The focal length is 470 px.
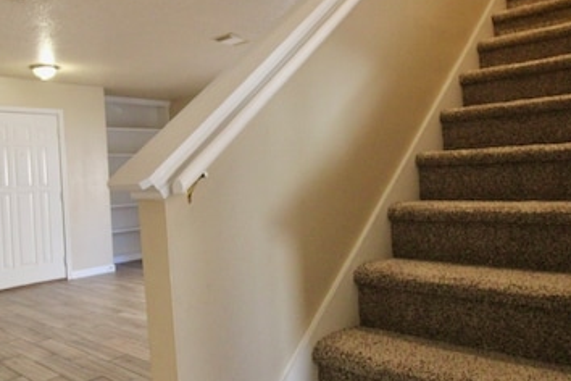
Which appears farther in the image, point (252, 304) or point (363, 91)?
point (363, 91)

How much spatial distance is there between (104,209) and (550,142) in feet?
16.9

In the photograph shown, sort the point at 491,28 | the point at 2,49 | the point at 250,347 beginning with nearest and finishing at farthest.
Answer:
the point at 250,347
the point at 491,28
the point at 2,49

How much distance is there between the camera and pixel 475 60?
238 centimetres

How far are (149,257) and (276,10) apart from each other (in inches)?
118

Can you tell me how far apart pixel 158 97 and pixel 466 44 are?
5.21 meters

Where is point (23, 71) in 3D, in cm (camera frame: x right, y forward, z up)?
(-274, 459, 124)

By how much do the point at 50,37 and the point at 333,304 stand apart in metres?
3.40

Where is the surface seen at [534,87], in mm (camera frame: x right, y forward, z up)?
(999, 2031, 415)

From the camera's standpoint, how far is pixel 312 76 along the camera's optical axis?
4.75 ft

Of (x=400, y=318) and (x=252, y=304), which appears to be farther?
(x=400, y=318)

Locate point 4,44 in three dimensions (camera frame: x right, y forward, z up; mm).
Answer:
(-2352, 3648, 1218)

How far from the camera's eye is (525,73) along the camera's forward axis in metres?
2.05

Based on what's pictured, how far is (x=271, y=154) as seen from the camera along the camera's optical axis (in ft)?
4.25

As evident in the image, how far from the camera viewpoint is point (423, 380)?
1172 millimetres

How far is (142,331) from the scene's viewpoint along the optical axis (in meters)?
3.28

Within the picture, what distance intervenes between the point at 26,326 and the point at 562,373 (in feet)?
11.8

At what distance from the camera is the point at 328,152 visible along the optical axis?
59.1 inches

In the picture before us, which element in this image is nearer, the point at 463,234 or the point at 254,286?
the point at 254,286

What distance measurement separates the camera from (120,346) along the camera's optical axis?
2.97 m

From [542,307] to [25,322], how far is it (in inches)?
147

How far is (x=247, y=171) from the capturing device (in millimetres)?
1223

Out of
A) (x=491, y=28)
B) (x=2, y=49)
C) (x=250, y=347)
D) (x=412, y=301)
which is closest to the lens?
(x=250, y=347)
